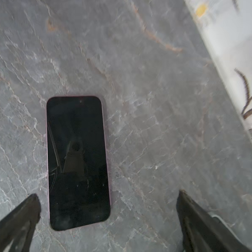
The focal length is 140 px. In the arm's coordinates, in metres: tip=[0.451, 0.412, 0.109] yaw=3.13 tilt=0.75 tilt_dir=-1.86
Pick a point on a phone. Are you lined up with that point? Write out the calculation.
Phone: pixel (77, 161)
Where the gripper would land, going straight down: (88, 182)
Error right in the picture ≈ -0.015 m
Error up in the picture ≈ 0.024 m
Picture right, in the arm's axes = (cos(yaw), sin(yaw)) = (cos(3.13), sin(3.13)) = (-1.000, 0.012)
Picture up, in the arm's axes = (-sin(yaw), cos(yaw)) = (-0.012, -1.000)
Move = error right × picture right + error up × picture up = -0.015 × (-1.000, 0.012) + 0.024 × (-0.012, -1.000) = (0.015, -0.024) m
Goal = tip + move = (0.451, 0.412) + (0.015, -0.024) = (0.466, 0.388) m
Distance to move = √(0.015² + (-0.024)²) = 0.028 m
Lined up (within 0.02 m)? 0.028 ≥ 0.02, so no
